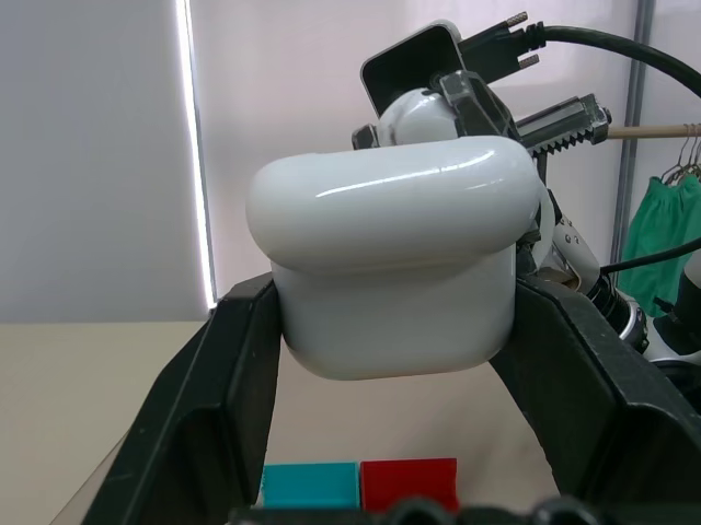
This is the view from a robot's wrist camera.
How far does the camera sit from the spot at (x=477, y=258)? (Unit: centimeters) Maybe 8.1 centimetres.
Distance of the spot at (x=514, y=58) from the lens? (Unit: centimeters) I'd say 19.3 centimetres.
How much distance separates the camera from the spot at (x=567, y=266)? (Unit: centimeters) It's about 27.7 centimetres away.
